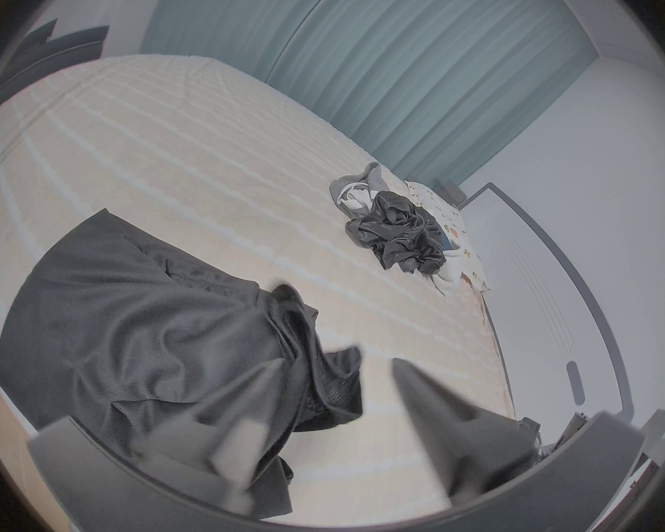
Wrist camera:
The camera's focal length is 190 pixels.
[request] Measure point (250, 223) to point (194, 138), straight line. (in centimeters) Answer in JSON.
[reply] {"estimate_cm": 23.4}
[request] how far is point (211, 176) from point (459, 186) in real life
(in centimeters) Answer in JSON.
[reply] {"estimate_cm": 176.8}
[request] Give me the range from the camera to point (404, 103). (in centimeters) Answer in JSON.
[reply] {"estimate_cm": 104.6}
[request] Guess how far point (228, 328) is from the lens. (in centimeters) Answer in JSON.
[reply] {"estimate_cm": 16.1}
